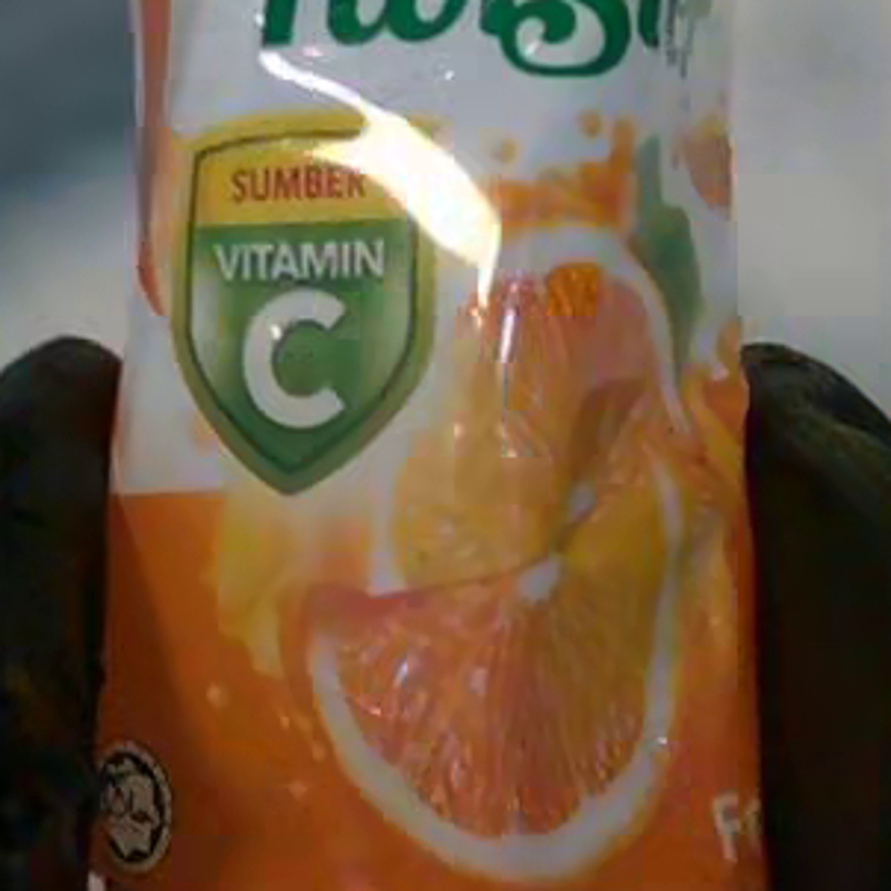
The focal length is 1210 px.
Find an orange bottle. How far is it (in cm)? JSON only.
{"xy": [435, 736], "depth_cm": 7.0}
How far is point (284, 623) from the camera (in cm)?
7.3
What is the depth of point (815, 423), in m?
0.081
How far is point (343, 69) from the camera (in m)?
0.077
